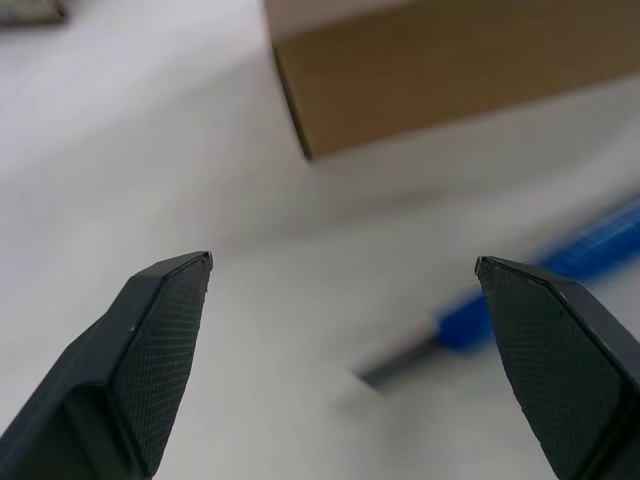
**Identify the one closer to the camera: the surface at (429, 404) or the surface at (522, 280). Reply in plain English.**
Between the surface at (429, 404) and the surface at (522, 280), the one closer to the camera is the surface at (522, 280).

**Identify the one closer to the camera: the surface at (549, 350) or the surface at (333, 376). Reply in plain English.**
Between the surface at (549, 350) and the surface at (333, 376), the one closer to the camera is the surface at (549, 350).

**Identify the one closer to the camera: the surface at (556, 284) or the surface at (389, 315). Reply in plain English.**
Between the surface at (556, 284) and the surface at (389, 315), the one closer to the camera is the surface at (556, 284).

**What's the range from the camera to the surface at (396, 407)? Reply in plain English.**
In this image, the depth of the surface at (396, 407) is roughly 10.9 cm.

